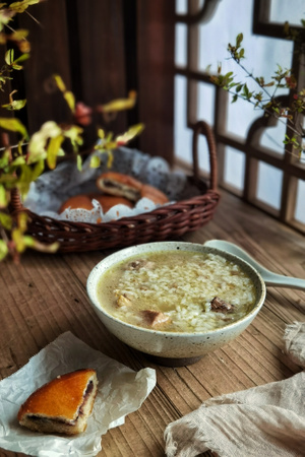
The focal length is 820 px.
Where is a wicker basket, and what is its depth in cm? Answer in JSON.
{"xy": [135, 224], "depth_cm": 93.4}
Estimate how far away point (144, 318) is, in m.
0.76
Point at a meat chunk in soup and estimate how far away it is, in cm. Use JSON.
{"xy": [155, 318], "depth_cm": 74.9}
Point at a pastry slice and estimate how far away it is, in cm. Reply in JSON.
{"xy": [61, 404], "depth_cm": 70.8}
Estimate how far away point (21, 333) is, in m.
0.84
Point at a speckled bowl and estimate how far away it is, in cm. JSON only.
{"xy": [164, 339], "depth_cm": 72.3}
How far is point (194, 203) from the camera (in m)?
0.96
